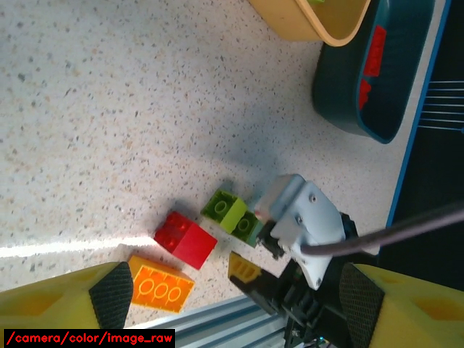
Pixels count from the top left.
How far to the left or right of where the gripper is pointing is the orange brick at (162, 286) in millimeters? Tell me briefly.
63 mm to the left.

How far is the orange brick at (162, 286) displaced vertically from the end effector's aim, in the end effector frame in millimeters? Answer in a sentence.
Jog 121 mm down.

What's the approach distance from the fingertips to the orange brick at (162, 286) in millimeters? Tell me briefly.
The orange brick at (162, 286): 101 mm.

